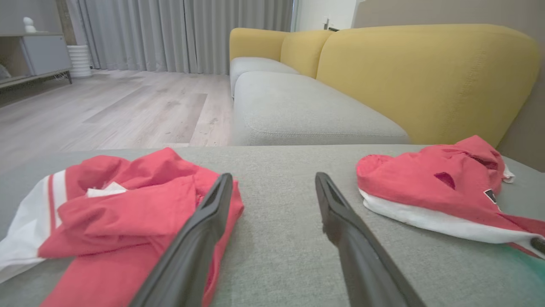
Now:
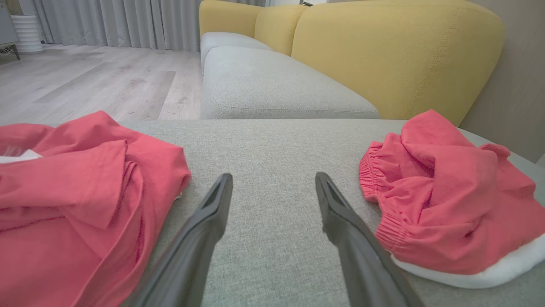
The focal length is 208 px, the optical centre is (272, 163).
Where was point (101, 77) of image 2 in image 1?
[141, 99]
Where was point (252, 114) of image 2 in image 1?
[283, 138]
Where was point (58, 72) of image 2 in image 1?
[105, 95]
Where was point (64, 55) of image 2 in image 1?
[110, 79]
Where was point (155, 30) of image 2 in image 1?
[189, 56]
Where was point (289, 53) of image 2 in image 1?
[315, 76]
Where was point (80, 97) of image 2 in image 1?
[123, 117]
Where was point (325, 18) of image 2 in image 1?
[350, 43]
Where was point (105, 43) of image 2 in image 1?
[145, 68]
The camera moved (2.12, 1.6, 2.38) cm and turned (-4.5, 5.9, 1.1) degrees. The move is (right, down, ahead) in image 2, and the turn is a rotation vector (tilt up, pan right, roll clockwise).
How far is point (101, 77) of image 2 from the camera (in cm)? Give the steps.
In image 1: (141, 99)
Lens distortion: too large to triangulate
Depth by eye ~ 161.1 cm
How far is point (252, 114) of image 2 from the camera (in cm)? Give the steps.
In image 1: (283, 138)
Lens distortion: small
With the camera's turn undone = (283, 138) rotated by (4.5, -5.9, -1.1) degrees = (261, 121)
Disparity in x = 261 - 252 = 9 px, too small to triangulate
Depth by eye ~ 53.7 cm
